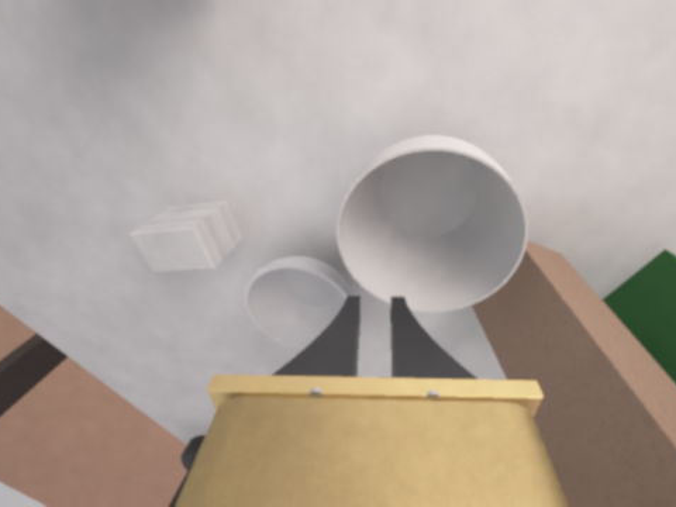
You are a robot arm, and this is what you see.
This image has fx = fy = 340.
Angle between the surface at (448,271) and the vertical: 12 degrees
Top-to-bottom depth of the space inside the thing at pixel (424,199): 5.9cm
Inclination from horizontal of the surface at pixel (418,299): 88 degrees
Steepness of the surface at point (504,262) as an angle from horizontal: 88 degrees
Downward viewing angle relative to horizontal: 55 degrees
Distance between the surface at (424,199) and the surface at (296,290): 12.7cm
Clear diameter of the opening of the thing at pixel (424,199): 8.6cm
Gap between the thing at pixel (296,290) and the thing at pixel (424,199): 3.5cm
